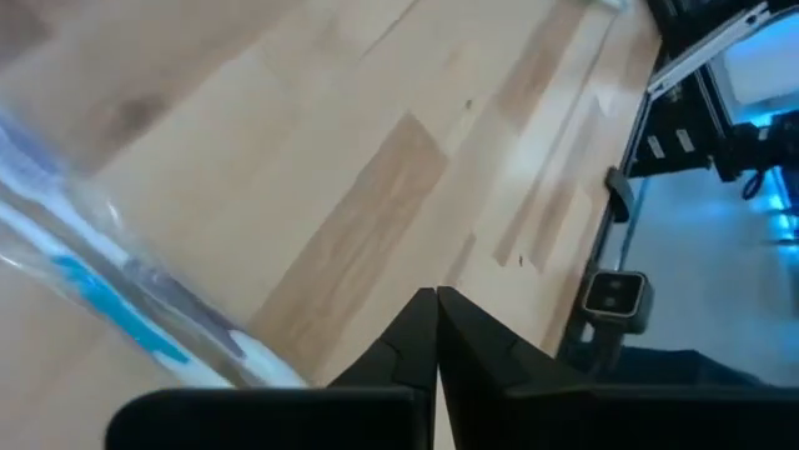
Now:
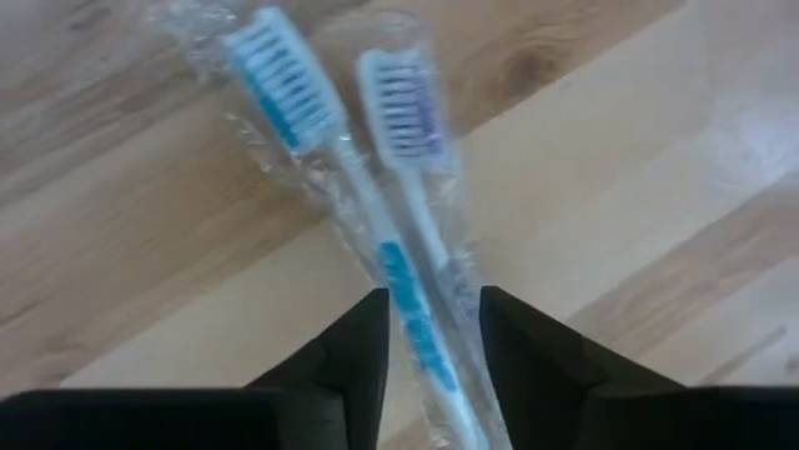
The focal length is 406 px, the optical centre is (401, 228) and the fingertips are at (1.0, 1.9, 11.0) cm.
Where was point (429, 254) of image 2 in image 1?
[105, 255]
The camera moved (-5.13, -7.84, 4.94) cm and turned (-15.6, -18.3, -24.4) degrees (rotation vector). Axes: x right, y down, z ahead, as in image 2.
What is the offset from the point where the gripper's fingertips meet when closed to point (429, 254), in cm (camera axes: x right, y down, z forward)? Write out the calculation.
In image 1: (105, 255)
Lens distortion: small
With the camera's turn undone = (105, 255) rotated by (15.6, 18.3, 24.4) degrees = (293, 62)
Parallax in y = 62 − 254 = -192 px
Pixels from centre = 62 − 228 = -166 px
Depth = (focal length × move down − pixels from centre × move ahead) ÷ parallax = (406 × (-7.84) − (-166) × 4.94) ÷ (-192) = (-3183.04 − (-820.04)) ÷ (-192) = -2363 ÷ (-192) = 12.3 cm
Right of the camera = (x − centre x) × depth ÷ focal length = (429 − 401) × 12.3 ÷ 406 = 0.8 cm
Down from the camera = (y − centre y) × depth ÷ focal length = (254 − 228) × 12.3 ÷ 406 = 0.8 cm
From the fingertips = (right, down, depth) − fingertips = (0.8, 0.8, 12.3) − (1.0, 1.9, 11.0) = (-0.2, -1.1, 1.3) cm
Between the fingers? no
